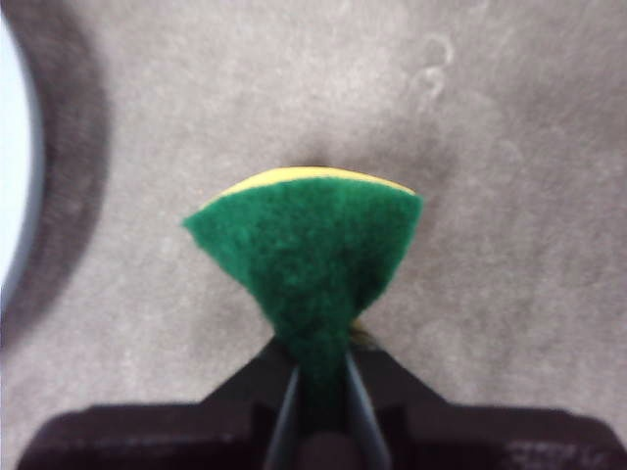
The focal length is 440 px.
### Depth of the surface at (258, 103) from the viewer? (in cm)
It's 16 cm away.

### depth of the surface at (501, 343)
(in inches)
About 6 in from the camera.

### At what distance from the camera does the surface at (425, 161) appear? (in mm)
Its depth is about 153 mm.

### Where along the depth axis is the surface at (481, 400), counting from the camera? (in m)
Roughly 0.15 m from the viewpoint.

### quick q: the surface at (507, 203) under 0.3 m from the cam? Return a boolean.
True

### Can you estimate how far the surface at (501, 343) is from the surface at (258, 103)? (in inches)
Straight line: 5 in.

